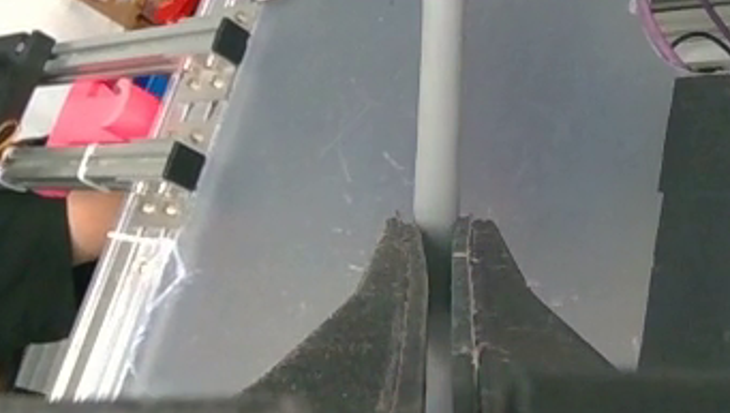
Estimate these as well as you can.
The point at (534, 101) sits 52.9 centimetres from the camera.
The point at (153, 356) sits 67.2 centimetres from the camera.
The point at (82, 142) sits 82.8 centimetres from the camera.
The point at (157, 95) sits 80.6 centimetres from the camera.
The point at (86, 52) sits 87.7 centimetres from the camera.
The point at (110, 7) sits 231.6 centimetres from the camera.
